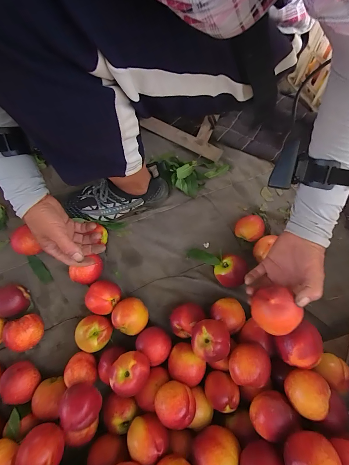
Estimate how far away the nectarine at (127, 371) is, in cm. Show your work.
Opposite edges: (129, 351), (129, 397)
Actual size: about 7.4 cm
Size in pixels = 397 - 351 = 46 px
Focal length: about 250 px
Distance from the camera = focal length * actual size / size in pixels = 250 * 7.4 / 46 = 40.2 cm
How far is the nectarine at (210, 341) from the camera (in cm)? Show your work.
Opposite edges: (209, 318), (209, 363)
Actual size: about 7.3 cm
Size in pixels = 363 - 318 = 45 px
Distance from the camera = focal length * actual size / size in pixels = 250 * 7.3 / 45 = 40.6 cm
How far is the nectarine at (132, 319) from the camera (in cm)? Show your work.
Opposite edges: (129, 297), (129, 336)
Actual size: about 7.3 cm
Size in pixels = 336 - 297 = 39 px
Distance from the camera = focal length * actual size / size in pixels = 250 * 7.3 / 39 = 46.8 cm
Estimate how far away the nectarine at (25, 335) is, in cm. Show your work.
Opposite edges: (2, 332), (44, 332)
Actual size: about 7.8 cm
Size in pixels = 44 - 2 = 42 px
Distance from the camera = focal length * actual size / size in pixels = 250 * 7.8 / 42 = 46.4 cm
